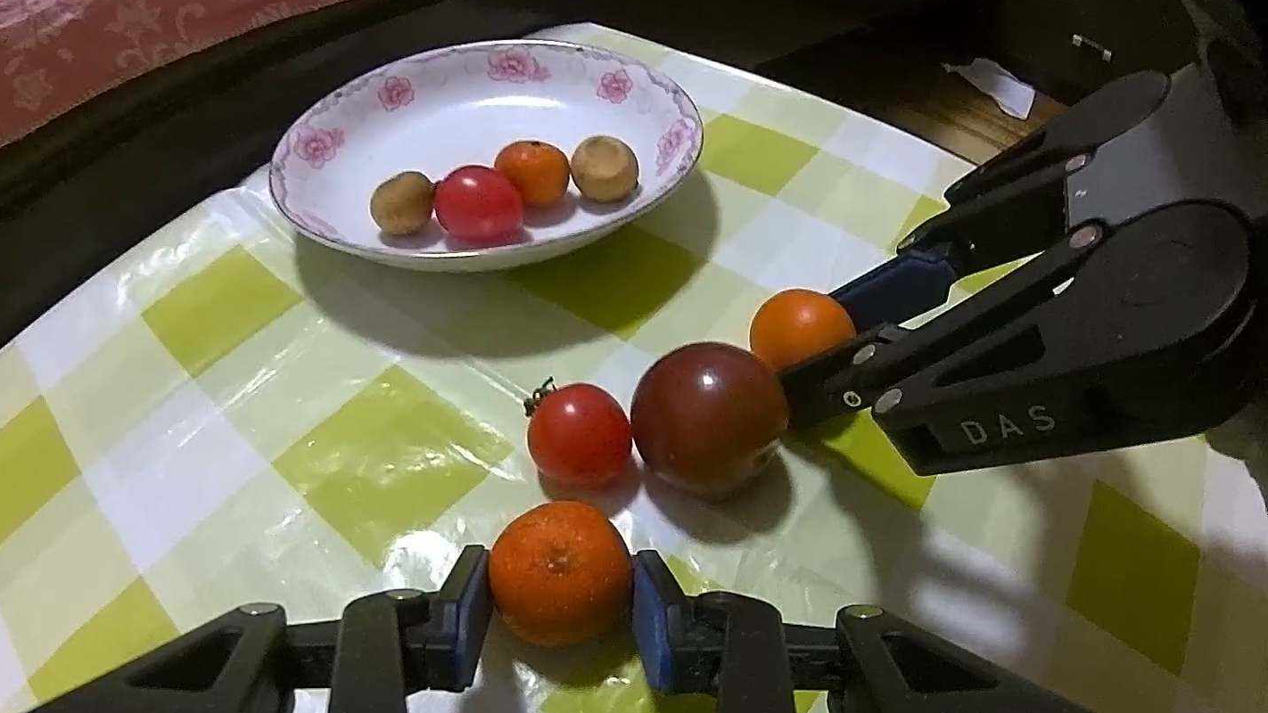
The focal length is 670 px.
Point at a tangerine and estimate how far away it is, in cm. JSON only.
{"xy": [562, 572], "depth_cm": 14.2}
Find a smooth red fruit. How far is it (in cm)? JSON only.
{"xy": [711, 412], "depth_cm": 16.4}
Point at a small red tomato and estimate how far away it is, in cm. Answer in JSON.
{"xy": [477, 202], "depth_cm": 23.7}
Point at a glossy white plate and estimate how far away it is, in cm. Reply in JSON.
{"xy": [443, 110], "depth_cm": 31.5}
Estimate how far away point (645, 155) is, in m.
0.276
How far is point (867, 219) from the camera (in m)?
0.265
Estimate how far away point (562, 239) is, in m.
0.209
